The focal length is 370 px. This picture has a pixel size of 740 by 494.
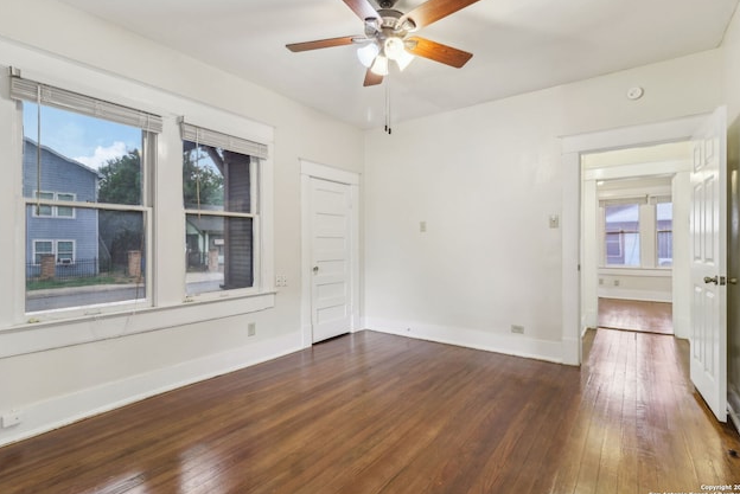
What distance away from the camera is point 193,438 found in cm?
231

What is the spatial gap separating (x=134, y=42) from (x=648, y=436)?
4.52m

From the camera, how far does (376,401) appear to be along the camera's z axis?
2.84 metres

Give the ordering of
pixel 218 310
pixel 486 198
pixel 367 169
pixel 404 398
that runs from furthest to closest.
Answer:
1. pixel 367 169
2. pixel 486 198
3. pixel 218 310
4. pixel 404 398

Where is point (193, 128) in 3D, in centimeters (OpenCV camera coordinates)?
(-153, -103, 320)

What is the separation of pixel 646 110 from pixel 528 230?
146cm

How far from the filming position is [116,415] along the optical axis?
8.60 ft

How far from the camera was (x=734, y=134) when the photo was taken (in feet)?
8.71

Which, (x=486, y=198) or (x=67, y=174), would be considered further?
(x=486, y=198)

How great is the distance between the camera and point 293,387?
3.11 meters

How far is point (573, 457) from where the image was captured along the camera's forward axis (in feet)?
6.79

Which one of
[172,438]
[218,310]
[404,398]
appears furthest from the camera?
[218,310]

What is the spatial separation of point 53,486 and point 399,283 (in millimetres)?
3709

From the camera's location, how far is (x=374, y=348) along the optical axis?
13.9 feet

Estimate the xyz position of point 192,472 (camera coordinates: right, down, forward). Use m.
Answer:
(-0.94, 1.19, 1.97)

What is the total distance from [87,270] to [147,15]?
1.87m

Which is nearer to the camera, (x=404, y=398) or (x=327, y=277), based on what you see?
(x=404, y=398)

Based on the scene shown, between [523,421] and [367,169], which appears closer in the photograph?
[523,421]

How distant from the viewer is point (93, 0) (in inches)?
97.0

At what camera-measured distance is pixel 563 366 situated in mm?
3603

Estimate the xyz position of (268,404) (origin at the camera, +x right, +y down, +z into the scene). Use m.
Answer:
(-0.77, 1.19, 2.80)

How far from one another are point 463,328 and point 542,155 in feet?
6.92

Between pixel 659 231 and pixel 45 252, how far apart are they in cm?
1007
